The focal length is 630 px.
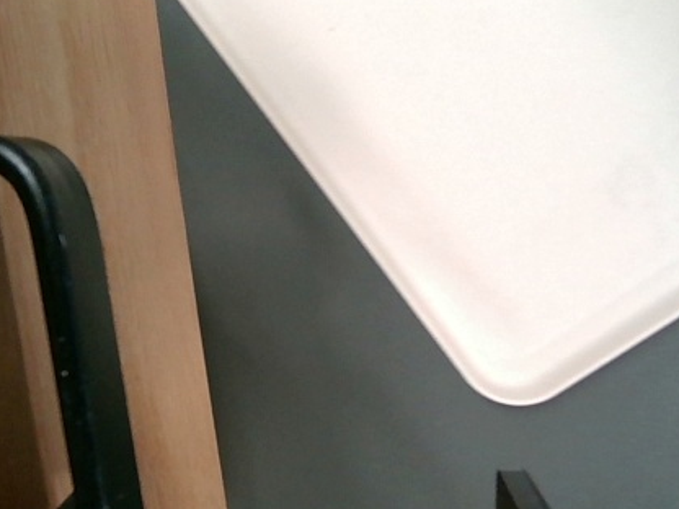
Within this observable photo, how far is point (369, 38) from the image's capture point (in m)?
0.364

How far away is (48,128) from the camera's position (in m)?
0.173

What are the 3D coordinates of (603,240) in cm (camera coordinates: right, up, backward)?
(14.5, 0.8, -34.4)

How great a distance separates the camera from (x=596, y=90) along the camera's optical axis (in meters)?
0.336

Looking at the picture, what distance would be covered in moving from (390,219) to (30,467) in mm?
260

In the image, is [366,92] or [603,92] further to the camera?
[366,92]

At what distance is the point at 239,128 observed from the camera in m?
0.393

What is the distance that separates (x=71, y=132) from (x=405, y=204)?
221mm

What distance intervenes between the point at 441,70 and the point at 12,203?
263 mm

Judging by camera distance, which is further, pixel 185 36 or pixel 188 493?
pixel 185 36

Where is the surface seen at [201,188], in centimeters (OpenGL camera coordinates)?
(-8.8, 4.2, -40.5)

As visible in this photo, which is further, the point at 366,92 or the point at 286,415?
the point at 286,415

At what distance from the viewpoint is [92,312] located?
0.119 meters

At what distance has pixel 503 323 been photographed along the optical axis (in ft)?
1.191

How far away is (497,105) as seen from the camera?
35.0 centimetres

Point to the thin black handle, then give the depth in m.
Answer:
(84,364), 0.115 m

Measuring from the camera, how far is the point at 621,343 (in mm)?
347

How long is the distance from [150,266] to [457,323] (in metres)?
0.209
